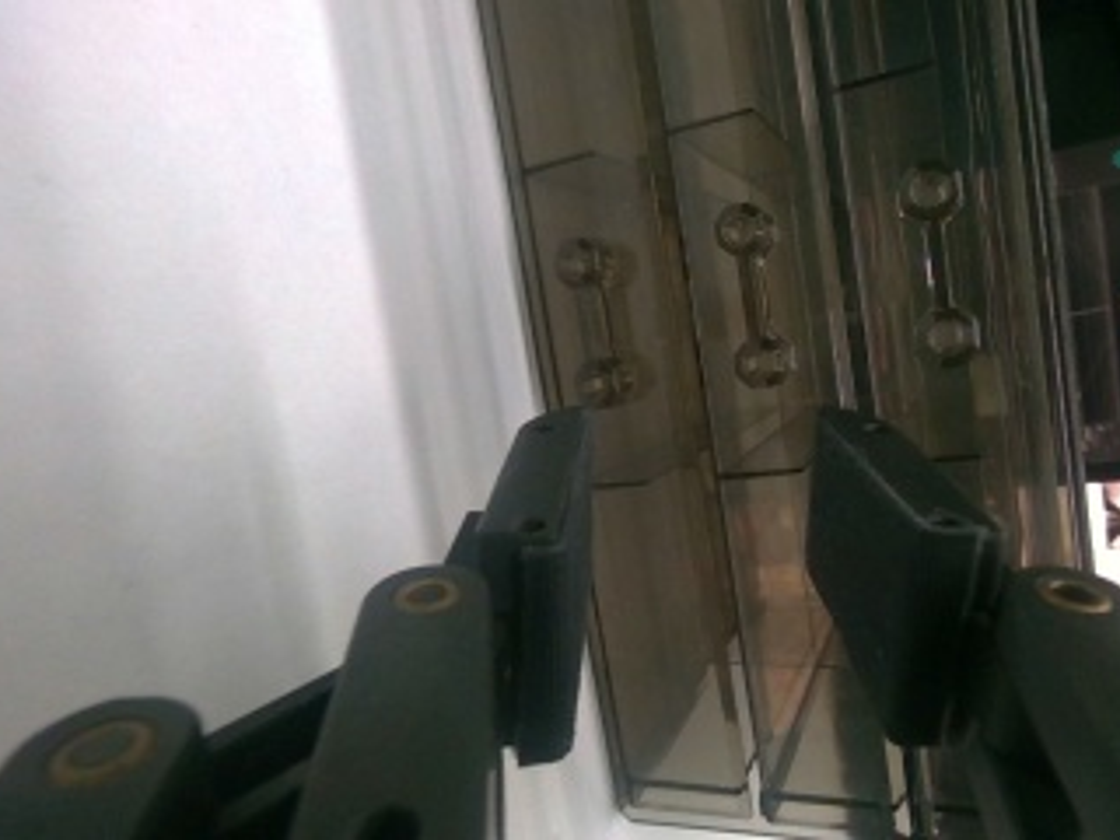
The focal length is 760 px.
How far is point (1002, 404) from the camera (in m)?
0.14
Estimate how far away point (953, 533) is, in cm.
7.1
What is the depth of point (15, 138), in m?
0.08
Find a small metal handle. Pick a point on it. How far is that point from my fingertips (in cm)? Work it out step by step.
Where the fingertips would meet: pixel (678, 464), depth ≈ 11.2 cm
Small metal handle: pixel (747, 229), depth ≈ 15.0 cm
Ahead = object depth - fingertip depth = 15.0 - 11.2 = 3.8 cm
Right of the fingertips ≈ 1.6 cm
Down from the fingertips ≈ -4.4 cm
Distance = √(ahead² + right² + down²) = √(3.8² + 1.6² + (-4.4)²) = 6.0 cm
